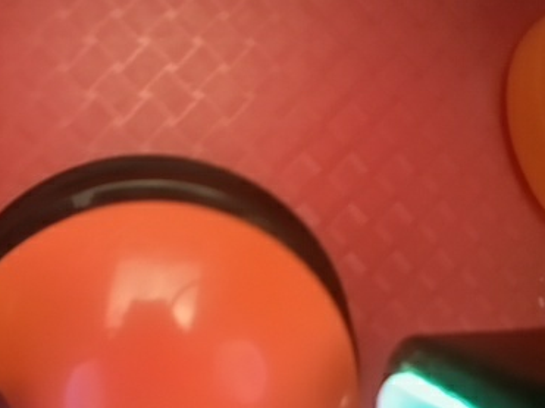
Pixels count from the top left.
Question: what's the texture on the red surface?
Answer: It has a raised, woven-looking crosshatch pattern.

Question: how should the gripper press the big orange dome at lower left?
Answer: Push straight down near the middle of the dome with gentle force, keeping clear of the rim.

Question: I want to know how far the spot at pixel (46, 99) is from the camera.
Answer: 10.1cm

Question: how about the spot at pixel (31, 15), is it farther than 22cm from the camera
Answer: no

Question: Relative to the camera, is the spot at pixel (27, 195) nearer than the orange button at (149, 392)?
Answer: no

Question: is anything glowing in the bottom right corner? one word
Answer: Yes

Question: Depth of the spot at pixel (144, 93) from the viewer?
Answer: 10.6cm

